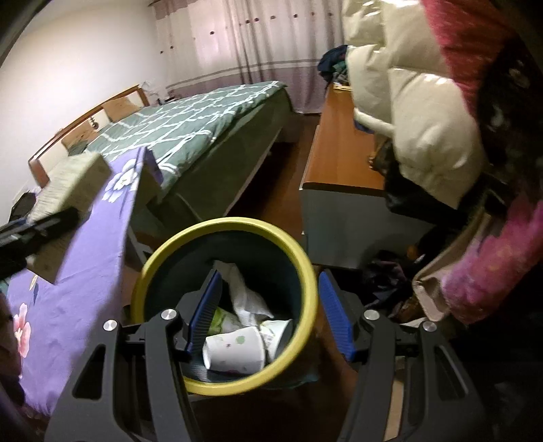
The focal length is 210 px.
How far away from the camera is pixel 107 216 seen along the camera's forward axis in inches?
11.00

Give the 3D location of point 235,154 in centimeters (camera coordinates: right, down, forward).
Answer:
(-17.8, -35.9, 104.9)

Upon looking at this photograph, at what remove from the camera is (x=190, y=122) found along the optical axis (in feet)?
3.713

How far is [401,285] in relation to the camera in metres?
0.508

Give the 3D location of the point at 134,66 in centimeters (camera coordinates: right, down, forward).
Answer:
(-198.3, -229.0, 192.6)

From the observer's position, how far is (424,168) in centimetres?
16.0

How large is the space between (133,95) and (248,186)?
2367 millimetres

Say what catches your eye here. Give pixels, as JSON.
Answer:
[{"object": "bin", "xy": [224, 303]}]

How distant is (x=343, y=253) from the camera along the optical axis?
689 mm

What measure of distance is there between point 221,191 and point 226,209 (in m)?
0.096

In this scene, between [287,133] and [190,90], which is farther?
[190,90]

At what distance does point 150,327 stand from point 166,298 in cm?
25.0

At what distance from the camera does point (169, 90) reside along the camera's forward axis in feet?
8.889

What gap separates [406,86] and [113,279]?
37.5 cm

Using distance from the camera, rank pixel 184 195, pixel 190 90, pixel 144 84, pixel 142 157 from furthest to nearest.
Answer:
pixel 190 90 → pixel 144 84 → pixel 184 195 → pixel 142 157

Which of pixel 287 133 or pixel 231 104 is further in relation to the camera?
pixel 287 133

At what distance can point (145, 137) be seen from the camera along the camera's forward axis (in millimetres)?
1234

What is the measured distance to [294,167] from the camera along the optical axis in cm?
171.9
